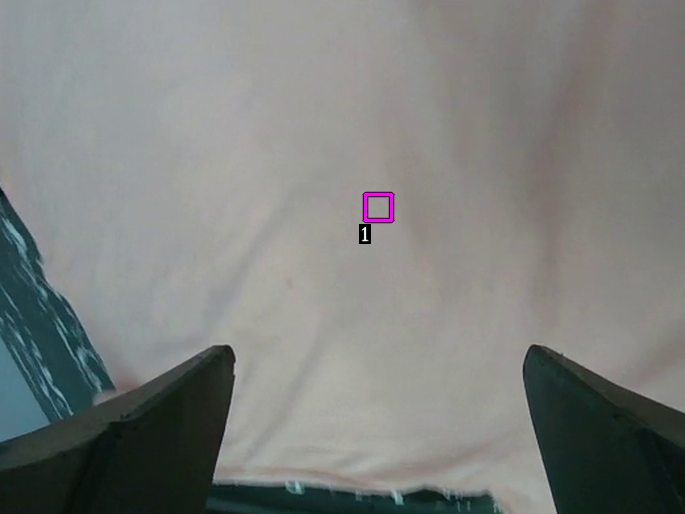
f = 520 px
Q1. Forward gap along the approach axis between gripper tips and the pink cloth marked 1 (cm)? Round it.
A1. 11 cm.

